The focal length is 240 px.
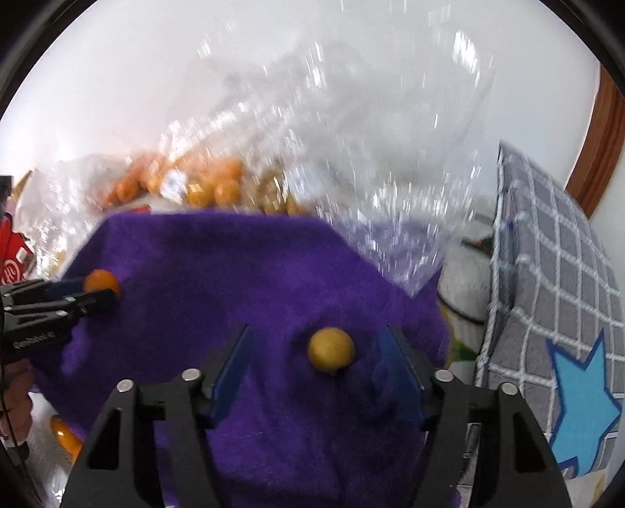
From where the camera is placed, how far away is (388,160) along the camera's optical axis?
0.17 metres

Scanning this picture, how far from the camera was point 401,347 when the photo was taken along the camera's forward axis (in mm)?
88

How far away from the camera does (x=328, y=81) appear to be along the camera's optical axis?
19.1 cm

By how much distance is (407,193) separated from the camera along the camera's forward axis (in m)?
0.16

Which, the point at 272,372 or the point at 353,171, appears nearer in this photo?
the point at 272,372

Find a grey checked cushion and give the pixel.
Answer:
[547,281]

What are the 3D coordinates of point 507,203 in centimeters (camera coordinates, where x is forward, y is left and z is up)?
(17.0, -18.0, 5.9)

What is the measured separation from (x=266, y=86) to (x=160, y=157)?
186mm

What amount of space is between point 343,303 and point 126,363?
0.581 ft

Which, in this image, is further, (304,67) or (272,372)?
(304,67)

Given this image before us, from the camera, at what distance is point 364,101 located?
6.33 inches

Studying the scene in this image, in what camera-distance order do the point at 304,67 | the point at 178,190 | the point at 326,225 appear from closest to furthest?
the point at 326,225 < the point at 304,67 < the point at 178,190

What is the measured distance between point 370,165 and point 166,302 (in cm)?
19.9

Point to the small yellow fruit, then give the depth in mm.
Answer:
(331, 350), 128 mm

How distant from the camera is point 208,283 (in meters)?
0.18

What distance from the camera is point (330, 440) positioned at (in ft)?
0.36

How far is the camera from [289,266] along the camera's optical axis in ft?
0.63

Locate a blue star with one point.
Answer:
[586, 406]

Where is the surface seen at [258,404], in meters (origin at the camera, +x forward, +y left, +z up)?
(0.124, 0.035, -0.083)

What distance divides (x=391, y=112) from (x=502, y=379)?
0.662ft
